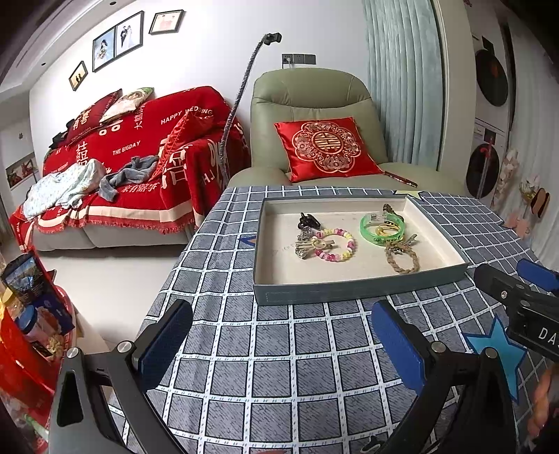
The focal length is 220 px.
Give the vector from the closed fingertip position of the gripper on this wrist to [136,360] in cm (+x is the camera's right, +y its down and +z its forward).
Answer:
(-5.2, 0.9, -7.5)

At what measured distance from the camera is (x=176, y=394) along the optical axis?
145 mm

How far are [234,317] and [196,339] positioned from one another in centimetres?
4.9

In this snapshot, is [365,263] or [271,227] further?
[271,227]

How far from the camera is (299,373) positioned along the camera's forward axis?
0.544 feet

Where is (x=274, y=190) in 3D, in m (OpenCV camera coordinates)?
(-0.017, -0.115, 0.500)

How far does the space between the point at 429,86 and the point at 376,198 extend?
0.93 meters

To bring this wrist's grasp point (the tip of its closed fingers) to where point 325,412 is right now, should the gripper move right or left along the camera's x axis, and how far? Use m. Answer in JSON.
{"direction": "right", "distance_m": 0.036}

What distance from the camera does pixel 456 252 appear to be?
9.46 inches

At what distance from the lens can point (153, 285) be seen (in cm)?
98.3

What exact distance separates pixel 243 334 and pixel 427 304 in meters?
0.22

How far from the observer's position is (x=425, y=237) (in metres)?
0.32

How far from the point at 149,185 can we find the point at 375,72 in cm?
165.2

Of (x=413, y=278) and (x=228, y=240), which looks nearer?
(x=413, y=278)

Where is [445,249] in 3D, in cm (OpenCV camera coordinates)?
(25.7, 1.7, 26.7)

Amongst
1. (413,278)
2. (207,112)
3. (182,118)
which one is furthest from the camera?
(207,112)

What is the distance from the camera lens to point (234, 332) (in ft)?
0.68

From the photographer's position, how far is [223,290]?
0.842 feet

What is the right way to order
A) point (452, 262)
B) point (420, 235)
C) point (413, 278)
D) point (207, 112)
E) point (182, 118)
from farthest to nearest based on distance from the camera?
point (207, 112) > point (182, 118) > point (420, 235) > point (452, 262) > point (413, 278)

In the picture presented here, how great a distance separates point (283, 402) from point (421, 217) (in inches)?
14.32

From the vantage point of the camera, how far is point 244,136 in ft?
4.50

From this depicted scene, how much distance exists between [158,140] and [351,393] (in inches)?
65.57

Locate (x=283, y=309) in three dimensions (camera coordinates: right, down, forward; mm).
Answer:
(1, 78, 229)

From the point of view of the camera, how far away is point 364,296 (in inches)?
9.01

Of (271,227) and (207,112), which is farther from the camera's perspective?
(207,112)

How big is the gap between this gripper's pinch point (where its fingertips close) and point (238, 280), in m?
0.15

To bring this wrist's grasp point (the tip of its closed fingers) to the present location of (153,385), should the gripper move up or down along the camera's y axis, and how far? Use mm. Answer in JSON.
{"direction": "down", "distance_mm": 22}
